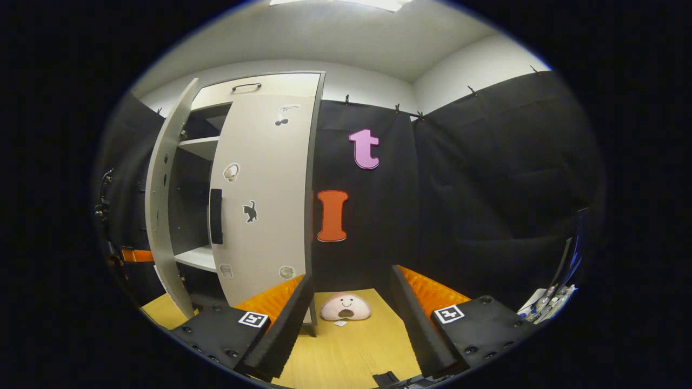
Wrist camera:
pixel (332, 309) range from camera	610 millimetres.
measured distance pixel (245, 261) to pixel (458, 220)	1038 millimetres.
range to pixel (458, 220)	860 millimetres.
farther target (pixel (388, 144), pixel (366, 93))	Pixel (366, 93).
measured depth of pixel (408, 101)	1669 millimetres.
